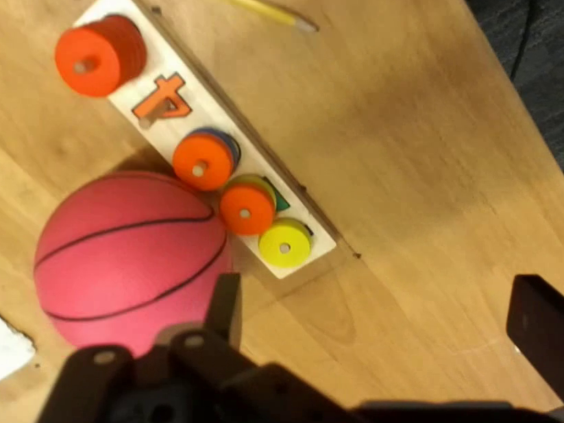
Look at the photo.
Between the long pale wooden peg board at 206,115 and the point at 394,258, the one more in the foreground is the long pale wooden peg board at 206,115.
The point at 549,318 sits 13.6 cm from the camera.
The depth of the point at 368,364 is 42.2 cm.
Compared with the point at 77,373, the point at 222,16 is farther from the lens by 20.0 cm.
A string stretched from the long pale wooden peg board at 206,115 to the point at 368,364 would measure 24.8 cm.
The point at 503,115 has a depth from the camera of 31.1 cm.
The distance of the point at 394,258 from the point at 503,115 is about 12.3 cm.
